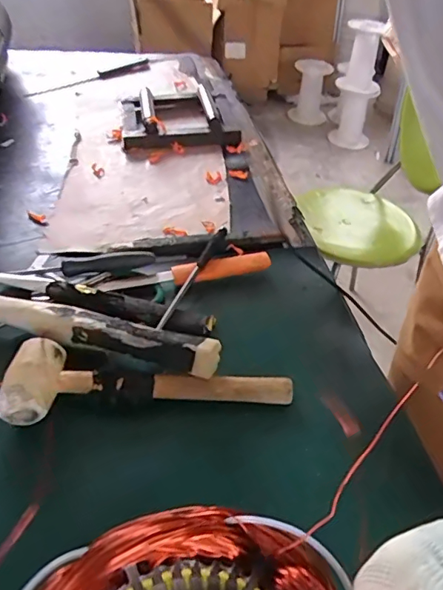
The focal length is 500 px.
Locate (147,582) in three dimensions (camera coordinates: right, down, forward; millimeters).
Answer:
(-33, 135, 239)

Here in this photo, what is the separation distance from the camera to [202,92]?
0.99m

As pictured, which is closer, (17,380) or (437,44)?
(437,44)

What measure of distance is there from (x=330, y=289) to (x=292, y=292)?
0.05 metres

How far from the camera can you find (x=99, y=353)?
1.665ft

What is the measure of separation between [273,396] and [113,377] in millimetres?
150

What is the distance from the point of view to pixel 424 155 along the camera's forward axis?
1228 millimetres

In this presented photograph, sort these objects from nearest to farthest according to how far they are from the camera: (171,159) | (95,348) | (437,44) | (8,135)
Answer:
(437,44) → (95,348) → (171,159) → (8,135)

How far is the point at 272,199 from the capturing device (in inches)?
30.36

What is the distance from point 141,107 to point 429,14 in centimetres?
84.8

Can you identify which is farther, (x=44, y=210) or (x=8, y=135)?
(x=8, y=135)

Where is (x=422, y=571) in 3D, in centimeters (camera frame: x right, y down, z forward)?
(8.3, 11.4, 19.6)

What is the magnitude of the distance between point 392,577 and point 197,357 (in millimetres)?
296

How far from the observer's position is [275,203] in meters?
0.76

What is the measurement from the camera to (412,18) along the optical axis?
0.777 feet

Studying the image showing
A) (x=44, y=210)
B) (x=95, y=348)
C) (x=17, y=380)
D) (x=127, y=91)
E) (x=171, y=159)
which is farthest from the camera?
(x=127, y=91)

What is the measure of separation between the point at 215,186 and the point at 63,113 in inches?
17.68

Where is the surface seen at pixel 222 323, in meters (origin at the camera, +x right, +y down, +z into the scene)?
(0.003, 0.031, 0.551)

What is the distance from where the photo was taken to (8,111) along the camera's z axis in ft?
3.37

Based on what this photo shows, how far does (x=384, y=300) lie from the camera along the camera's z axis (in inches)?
68.03

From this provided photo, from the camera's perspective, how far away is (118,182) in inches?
32.39

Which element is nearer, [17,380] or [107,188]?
[17,380]

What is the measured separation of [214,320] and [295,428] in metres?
0.15
